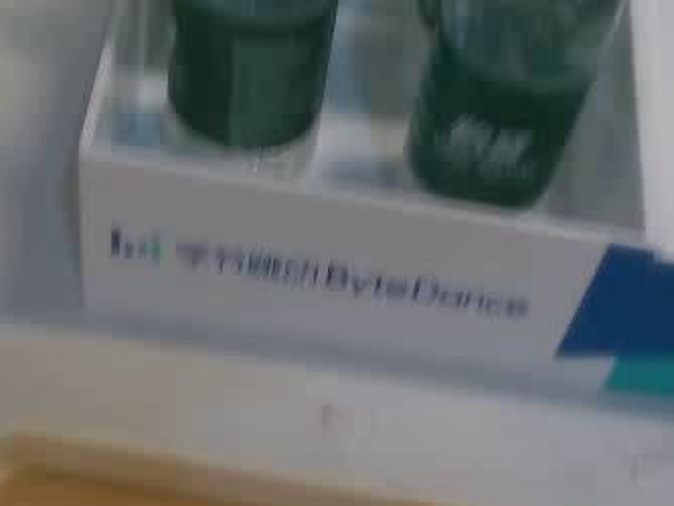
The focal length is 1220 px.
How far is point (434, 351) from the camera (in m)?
0.467
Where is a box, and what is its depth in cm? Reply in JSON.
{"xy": [587, 294], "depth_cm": 43.6}
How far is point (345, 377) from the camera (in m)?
0.460
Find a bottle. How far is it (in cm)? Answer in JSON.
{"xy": [254, 13], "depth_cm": 40.6}
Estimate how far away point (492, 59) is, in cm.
41.3
